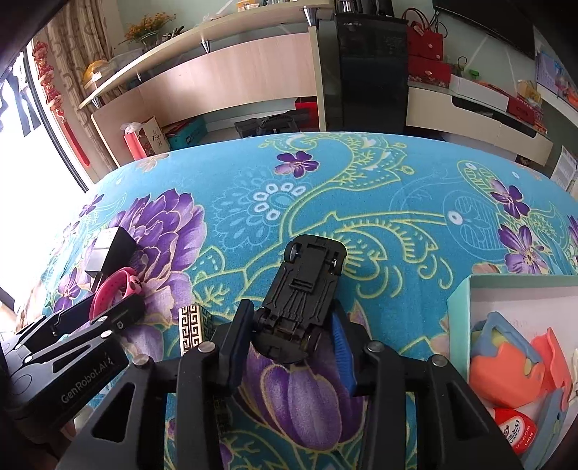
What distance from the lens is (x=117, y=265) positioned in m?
0.163

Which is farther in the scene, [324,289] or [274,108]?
[274,108]

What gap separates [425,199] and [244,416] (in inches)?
8.17

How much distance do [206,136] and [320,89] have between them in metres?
1.063

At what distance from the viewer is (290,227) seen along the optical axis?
165mm

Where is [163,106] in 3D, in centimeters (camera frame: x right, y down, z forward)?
(-84.7, -97.1, 110.1)

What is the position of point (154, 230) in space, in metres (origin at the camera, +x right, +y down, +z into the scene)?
(-0.135, -0.019, 0.195)

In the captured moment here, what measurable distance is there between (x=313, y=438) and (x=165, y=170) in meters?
0.339

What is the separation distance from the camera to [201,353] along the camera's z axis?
0.072 metres

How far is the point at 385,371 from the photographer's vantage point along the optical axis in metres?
0.062

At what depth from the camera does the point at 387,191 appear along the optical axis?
17.1 centimetres

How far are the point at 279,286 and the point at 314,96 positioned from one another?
131.0 cm

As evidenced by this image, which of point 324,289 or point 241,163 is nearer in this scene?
point 324,289

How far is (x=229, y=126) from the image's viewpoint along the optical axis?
1.405 metres

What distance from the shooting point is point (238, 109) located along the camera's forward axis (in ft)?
4.223

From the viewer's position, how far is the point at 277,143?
0.789 ft

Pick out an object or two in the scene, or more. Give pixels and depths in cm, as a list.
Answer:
- black car (300, 300): 11.1 cm
- dark appliance (365, 68): 72.0 cm
- box (458, 293): 9.6 cm
- gold key-pattern block (195, 325): 11.3 cm

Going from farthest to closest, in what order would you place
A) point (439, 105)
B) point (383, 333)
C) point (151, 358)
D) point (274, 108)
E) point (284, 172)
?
point (274, 108) > point (439, 105) > point (284, 172) > point (383, 333) > point (151, 358)
